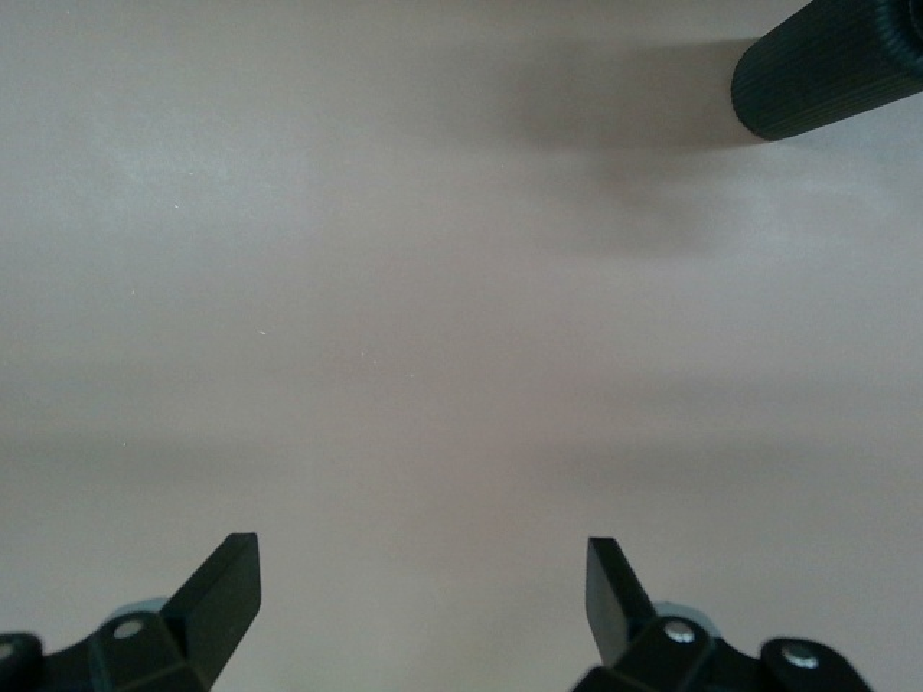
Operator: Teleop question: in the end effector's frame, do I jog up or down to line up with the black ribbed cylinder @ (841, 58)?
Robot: up
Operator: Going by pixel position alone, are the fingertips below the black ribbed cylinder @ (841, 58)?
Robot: yes
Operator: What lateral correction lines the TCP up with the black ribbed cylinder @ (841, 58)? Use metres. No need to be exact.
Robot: 0.27 metres to the right
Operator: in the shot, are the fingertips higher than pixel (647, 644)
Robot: yes
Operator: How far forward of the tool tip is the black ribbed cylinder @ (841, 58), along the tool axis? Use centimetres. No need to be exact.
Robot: roughly 23 centimetres
